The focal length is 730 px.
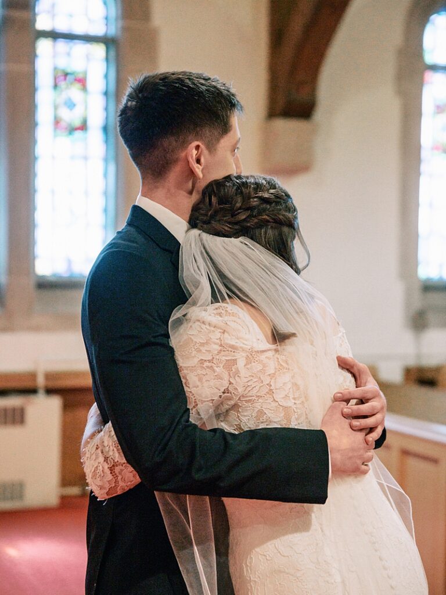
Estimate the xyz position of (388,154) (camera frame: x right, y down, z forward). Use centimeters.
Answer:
(161, -139, 708)

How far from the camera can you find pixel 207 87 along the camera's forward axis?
155cm

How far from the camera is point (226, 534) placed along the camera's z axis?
1.53 metres

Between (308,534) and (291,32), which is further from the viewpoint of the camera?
(291,32)

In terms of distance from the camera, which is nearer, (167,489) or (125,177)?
(167,489)

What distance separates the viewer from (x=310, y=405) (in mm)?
1481

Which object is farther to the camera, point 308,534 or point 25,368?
point 25,368

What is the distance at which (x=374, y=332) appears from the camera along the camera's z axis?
23.2 ft

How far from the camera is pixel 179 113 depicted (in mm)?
1549

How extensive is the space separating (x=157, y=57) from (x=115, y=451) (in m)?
5.28

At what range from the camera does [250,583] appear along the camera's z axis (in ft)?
4.75

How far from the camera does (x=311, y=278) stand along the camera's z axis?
22.5ft

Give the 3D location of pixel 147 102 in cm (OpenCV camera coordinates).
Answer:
(-16, -42, 156)

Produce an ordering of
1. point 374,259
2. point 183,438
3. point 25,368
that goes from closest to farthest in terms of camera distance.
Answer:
1. point 183,438
2. point 25,368
3. point 374,259

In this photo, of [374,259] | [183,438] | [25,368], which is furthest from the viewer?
[374,259]

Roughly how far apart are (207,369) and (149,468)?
22 centimetres

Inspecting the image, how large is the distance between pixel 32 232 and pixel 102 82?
149 cm

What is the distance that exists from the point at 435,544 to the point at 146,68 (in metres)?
4.45

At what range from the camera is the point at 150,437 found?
131 centimetres

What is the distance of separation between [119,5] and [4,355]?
309cm

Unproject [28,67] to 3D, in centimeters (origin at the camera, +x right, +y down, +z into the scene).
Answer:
(-158, -187, 589)

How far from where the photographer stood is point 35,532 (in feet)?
16.3

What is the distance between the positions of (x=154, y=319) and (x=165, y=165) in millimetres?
392
